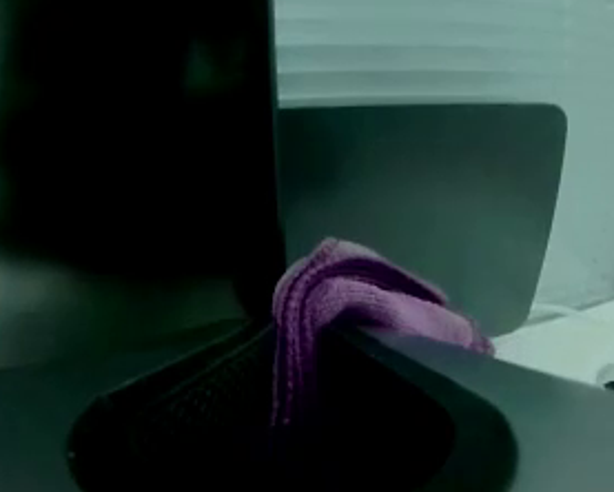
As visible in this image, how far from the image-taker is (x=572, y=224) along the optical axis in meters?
0.332

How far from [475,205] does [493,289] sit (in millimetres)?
98

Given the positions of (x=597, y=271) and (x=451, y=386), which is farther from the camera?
(x=597, y=271)

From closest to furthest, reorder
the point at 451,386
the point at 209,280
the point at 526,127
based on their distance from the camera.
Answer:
the point at 451,386, the point at 209,280, the point at 526,127

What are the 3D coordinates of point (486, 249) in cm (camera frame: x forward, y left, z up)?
(27.5, -15.3, -0.9)

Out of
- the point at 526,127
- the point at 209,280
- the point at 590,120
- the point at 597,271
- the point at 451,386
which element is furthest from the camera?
the point at 597,271

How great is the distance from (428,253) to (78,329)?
0.796 ft

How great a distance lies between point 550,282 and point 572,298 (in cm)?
5.7

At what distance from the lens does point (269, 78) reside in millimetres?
87

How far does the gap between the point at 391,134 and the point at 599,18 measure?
0.939 feet

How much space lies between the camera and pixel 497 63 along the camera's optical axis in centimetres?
24.8

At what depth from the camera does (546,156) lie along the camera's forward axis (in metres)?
0.234

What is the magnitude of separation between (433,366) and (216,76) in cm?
9.4

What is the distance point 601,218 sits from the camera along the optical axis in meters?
0.334

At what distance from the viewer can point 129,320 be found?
0.135 metres

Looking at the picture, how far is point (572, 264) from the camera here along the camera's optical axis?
357 millimetres

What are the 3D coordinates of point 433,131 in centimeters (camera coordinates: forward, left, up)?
(22.0, -9.1, 7.8)

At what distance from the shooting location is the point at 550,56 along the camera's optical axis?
9.68 inches

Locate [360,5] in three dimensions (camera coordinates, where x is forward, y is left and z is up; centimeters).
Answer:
(22.2, -4.5, 19.2)

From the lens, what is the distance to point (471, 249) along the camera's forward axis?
274 millimetres

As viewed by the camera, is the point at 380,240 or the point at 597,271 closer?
the point at 380,240

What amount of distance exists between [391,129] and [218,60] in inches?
6.33

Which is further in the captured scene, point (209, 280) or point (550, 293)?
point (550, 293)
